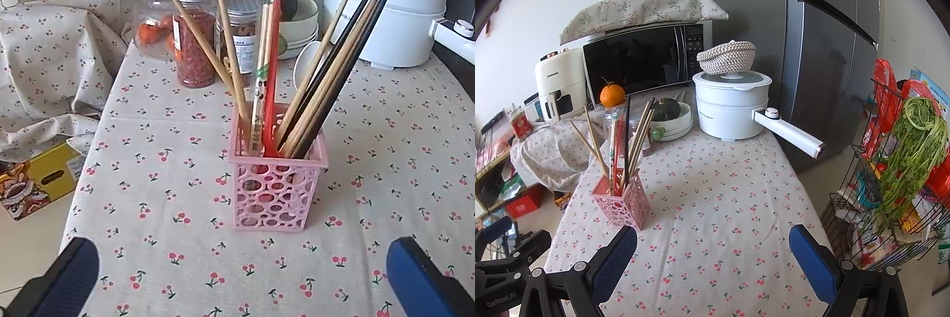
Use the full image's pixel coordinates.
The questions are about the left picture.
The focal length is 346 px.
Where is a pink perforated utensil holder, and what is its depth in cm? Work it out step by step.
Pixel: (278, 190)
Opposite edges: (232, 172), (317, 185)
Span in the image = √((317 - 232)² + (185 - 172)²) = 86 px
True span ≈ 7.1 cm
Depth = focal length · true span / span in the image = 346 · 7.1 / 86 = 28.6 cm
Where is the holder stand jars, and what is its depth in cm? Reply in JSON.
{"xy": [193, 65], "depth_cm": 45.6}
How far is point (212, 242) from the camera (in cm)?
31.3
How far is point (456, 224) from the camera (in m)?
0.323
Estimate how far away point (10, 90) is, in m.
0.532
